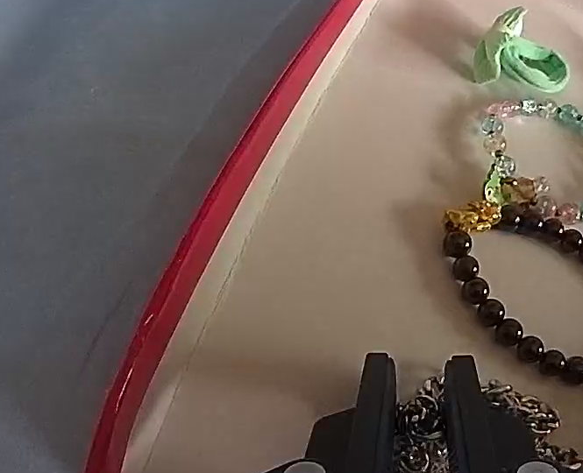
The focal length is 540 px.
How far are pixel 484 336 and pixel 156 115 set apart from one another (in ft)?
0.417

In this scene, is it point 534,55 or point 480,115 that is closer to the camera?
point 480,115

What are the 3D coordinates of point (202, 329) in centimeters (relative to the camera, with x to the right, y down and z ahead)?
(-2.3, 2.3, 13.3)

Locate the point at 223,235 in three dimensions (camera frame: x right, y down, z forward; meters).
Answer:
(-0.017, 0.000, 0.132)

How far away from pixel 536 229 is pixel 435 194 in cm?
3.4

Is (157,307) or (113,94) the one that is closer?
(157,307)

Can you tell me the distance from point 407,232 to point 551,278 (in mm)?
48

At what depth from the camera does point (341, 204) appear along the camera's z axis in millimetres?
159

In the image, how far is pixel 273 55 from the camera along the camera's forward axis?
0.196 m

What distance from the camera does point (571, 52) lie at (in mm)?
216

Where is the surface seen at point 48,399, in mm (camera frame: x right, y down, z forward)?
(-67, 42, 130)

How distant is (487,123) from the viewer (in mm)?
176

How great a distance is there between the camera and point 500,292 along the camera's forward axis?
147mm

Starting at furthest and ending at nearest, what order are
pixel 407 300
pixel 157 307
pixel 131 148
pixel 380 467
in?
pixel 131 148
pixel 407 300
pixel 157 307
pixel 380 467

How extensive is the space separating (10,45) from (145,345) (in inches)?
7.06

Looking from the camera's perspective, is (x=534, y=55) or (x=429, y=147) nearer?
(x=429, y=147)

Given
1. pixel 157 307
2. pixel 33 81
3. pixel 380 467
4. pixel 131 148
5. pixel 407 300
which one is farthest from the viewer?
pixel 33 81

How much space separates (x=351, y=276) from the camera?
14.6 centimetres

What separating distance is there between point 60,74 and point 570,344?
0.683 feet

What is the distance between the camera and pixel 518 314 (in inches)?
5.67

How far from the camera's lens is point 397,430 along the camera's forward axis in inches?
4.66

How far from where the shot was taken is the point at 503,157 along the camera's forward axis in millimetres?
168

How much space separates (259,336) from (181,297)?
0.091 ft
